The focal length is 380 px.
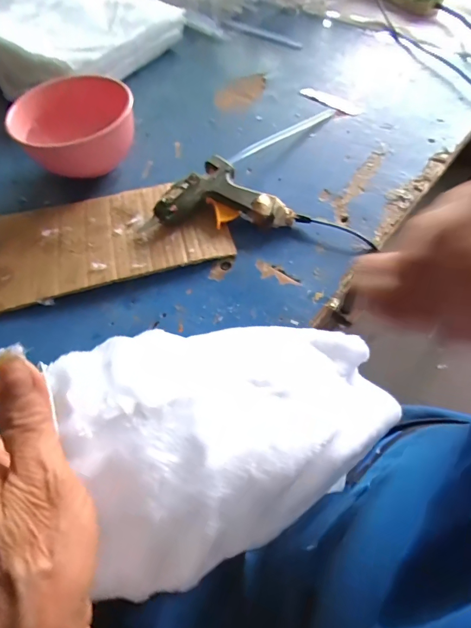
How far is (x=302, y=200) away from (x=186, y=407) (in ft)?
1.154

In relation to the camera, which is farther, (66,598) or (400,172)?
(400,172)

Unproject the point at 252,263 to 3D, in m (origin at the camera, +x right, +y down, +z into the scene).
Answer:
(0.018, -0.055, 0.413)

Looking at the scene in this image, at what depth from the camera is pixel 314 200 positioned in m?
0.462

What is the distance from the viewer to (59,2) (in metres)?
0.671

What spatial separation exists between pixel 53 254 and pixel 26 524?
350mm

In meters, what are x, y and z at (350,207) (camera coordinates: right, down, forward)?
(0.136, -0.125, 0.447)

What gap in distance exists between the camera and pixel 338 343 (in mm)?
289

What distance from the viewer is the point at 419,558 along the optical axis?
17.3cm

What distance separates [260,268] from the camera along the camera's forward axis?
40.9cm

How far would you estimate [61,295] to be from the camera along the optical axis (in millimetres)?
397

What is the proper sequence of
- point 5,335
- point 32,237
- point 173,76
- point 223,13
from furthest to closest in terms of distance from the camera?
1. point 223,13
2. point 173,76
3. point 32,237
4. point 5,335

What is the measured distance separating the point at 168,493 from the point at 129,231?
0.332m

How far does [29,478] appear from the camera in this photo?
0.466 feet

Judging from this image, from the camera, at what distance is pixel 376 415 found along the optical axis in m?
0.261

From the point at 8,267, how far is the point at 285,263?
0.998ft

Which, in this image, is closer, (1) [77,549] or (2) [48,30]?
(1) [77,549]

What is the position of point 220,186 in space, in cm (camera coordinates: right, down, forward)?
(-1.8, -14.7, 43.7)

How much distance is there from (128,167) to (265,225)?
22.3 cm

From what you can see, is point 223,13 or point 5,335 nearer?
point 5,335

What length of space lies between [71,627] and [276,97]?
64.2 centimetres

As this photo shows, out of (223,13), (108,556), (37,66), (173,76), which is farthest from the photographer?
(223,13)

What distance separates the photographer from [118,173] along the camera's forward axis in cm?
50.9
